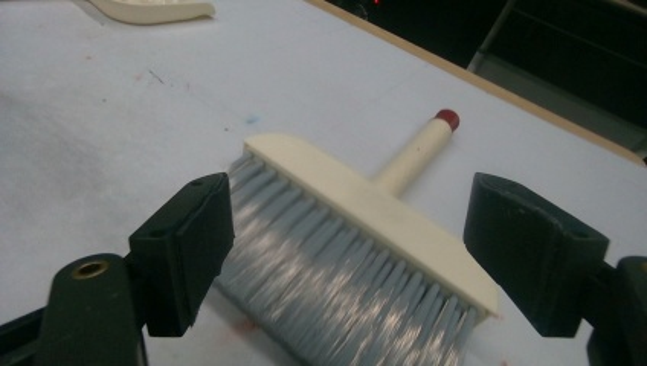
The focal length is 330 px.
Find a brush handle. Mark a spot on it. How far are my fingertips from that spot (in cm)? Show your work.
Where the fingertips would meet: pixel (349, 202), depth ≈ 11.2 cm
Brush handle: pixel (395, 176), depth ≈ 21.7 cm
Forward = object depth - fingertip depth = 21.7 - 11.2 = 10.5 cm
Right of the fingertips ≈ 3.9 cm
Down from the fingertips ≈ -1.1 cm
Total distance = √(forward² + right² + down²) = √(10.5² + 3.9² + (-1.1)²) = 11.3 cm
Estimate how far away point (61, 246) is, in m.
0.15
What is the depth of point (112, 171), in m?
0.18
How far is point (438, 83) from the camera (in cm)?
38.1
